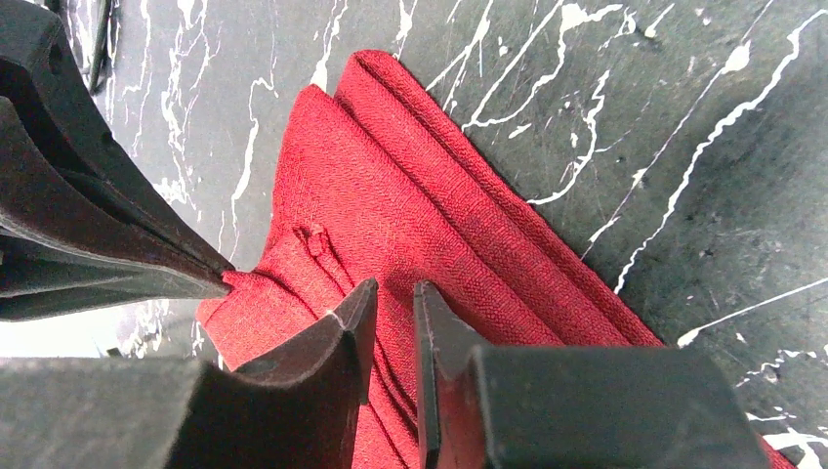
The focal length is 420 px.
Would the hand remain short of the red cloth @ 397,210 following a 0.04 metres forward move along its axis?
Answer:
No
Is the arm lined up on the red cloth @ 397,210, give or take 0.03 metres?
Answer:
Yes
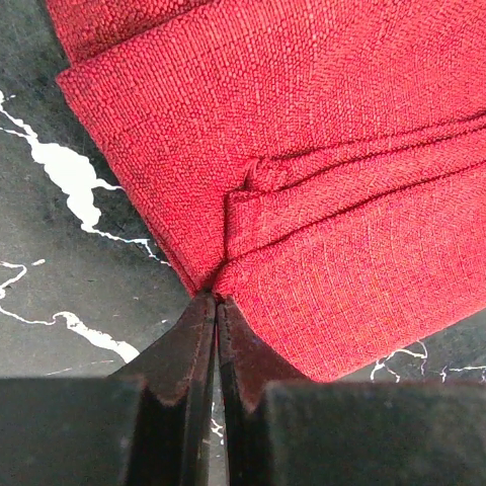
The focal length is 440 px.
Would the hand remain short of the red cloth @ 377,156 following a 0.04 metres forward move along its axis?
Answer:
No
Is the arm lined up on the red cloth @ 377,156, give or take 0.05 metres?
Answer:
No
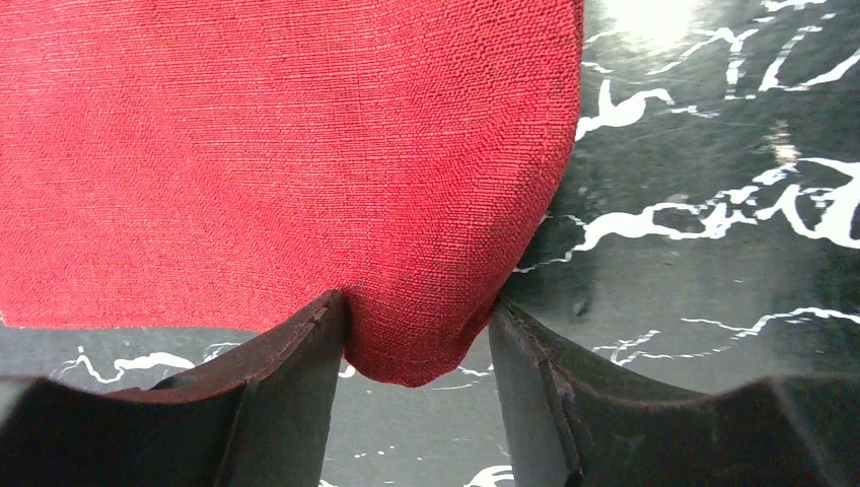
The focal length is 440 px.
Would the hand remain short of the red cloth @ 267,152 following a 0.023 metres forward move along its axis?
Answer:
Yes
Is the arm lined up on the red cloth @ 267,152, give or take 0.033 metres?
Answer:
No
